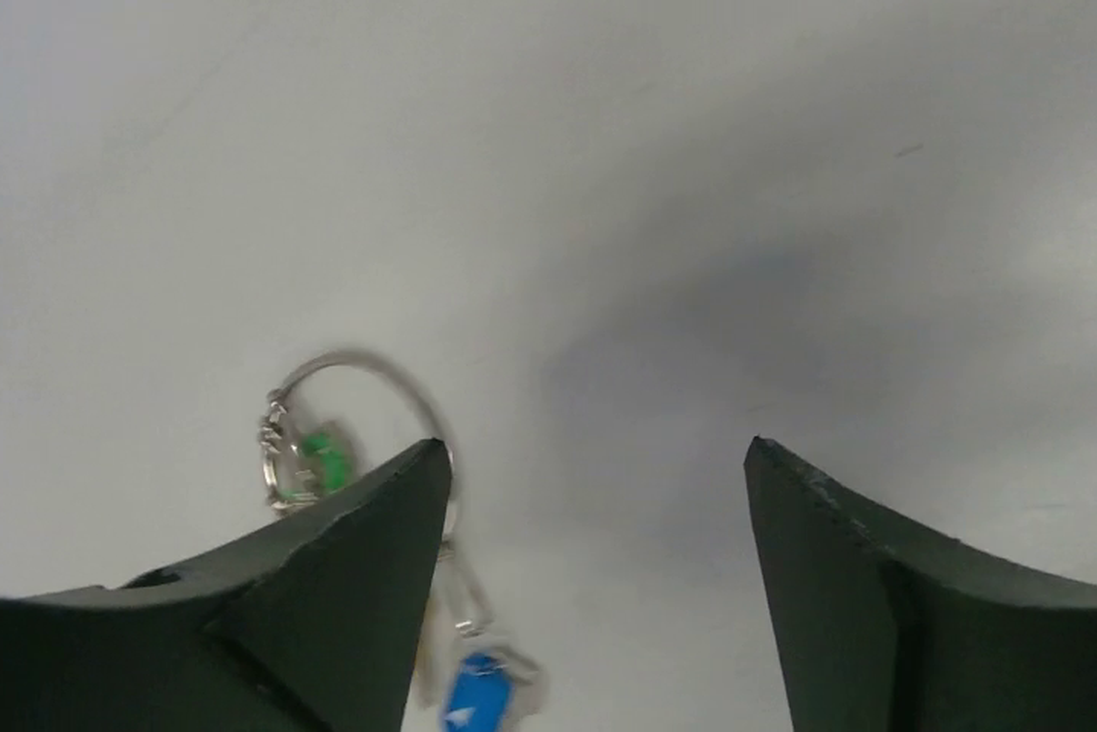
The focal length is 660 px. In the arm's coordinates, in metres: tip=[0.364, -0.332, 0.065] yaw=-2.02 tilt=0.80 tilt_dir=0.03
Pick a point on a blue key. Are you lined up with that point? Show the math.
Blue key: pixel (489, 700)
Spot straight below the gripper: (665, 414)
Error right in the image ≈ -0.062 m
Error up in the image ≈ -0.110 m
Image right, in the arm's axes = (cos(yaw), sin(yaw)) = (cos(-2.02), sin(-2.02)) = (-0.434, -0.901)
Image up, in the arm's axes = (-sin(yaw), cos(yaw)) = (0.901, -0.434)
Move = error right * image right + error up * image up = -0.062 * (-0.434, -0.901) + (-0.110) * (0.901, -0.434) = (-0.072, 0.104) m
Goal = tip + move = (0.364, -0.332) + (-0.072, 0.104) = (0.292, -0.228) m
Distance to move = sqrt((-0.072)^2 + 0.104^2) = 0.126 m
Lined up (within 0.02 m)? 0.126 >= 0.02, so no
